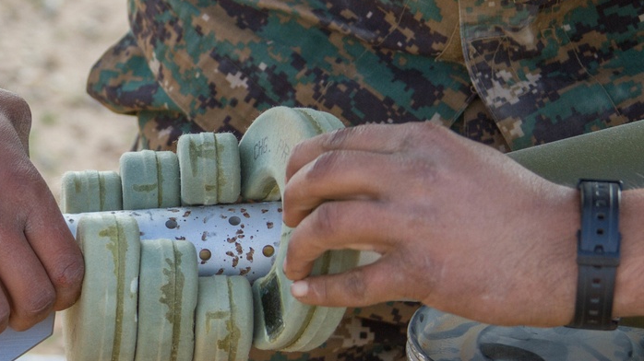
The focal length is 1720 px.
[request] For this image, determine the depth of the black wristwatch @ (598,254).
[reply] roughly 30.1 inches
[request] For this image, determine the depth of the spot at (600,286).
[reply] roughly 30.3 inches
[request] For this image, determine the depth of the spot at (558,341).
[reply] roughly 34.3 inches
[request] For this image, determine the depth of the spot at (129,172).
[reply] roughly 36.1 inches
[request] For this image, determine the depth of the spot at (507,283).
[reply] roughly 30.6 inches
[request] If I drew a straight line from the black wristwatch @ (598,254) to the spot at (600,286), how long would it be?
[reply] roughly 0.6 inches
